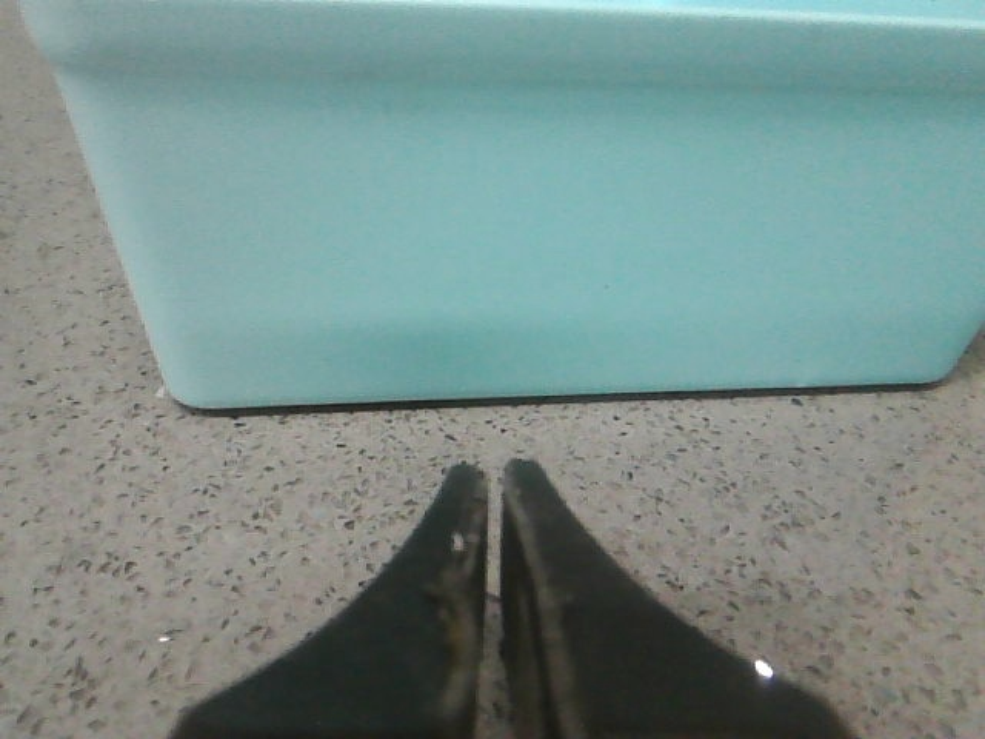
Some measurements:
TCP approach offset of the blue box at x=524, y=202: 6 cm
pre-approach TCP alignment for the blue box at x=524, y=202: 1 cm right; 4 cm up
